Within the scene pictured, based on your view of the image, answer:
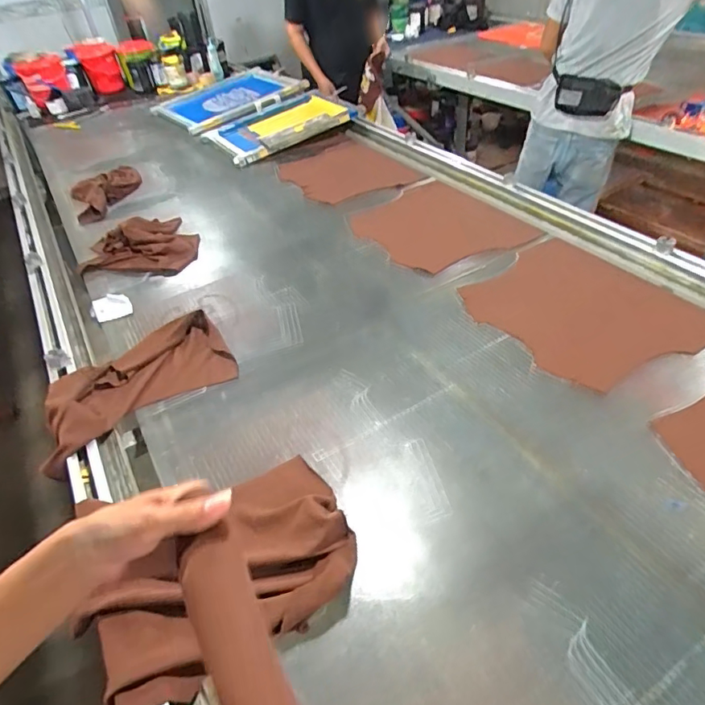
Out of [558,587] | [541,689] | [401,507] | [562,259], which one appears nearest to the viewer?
[541,689]

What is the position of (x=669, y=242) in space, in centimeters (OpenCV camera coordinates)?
(75.6, -26.2, 120.1)

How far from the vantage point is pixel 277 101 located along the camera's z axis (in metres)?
2.293

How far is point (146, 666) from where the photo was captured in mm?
606

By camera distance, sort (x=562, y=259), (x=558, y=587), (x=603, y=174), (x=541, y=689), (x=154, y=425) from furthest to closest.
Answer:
(x=603, y=174) → (x=562, y=259) → (x=154, y=425) → (x=558, y=587) → (x=541, y=689)

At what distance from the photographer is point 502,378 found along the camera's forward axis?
37.27 inches

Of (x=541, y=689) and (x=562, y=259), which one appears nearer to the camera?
(x=541, y=689)

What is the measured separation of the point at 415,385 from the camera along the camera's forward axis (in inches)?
37.90

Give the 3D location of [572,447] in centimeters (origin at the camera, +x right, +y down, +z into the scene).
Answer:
(36.0, 15.5, 82.4)

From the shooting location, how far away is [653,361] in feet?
3.202

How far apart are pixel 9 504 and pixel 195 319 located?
153.3 centimetres

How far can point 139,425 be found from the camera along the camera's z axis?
94.0 centimetres

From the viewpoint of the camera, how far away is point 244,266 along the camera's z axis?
1318 millimetres

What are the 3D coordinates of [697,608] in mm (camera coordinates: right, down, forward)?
(433, 322, 632)

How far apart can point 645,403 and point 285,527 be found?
2.154 feet

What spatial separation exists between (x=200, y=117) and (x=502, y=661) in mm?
2636

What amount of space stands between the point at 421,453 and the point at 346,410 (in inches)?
6.50

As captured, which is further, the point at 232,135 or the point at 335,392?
the point at 232,135

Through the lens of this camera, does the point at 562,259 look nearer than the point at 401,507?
No

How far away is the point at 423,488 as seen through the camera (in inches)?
31.25

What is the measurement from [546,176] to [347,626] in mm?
2011

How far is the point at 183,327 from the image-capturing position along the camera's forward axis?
1.103m

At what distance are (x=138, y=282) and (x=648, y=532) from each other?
3.924 feet
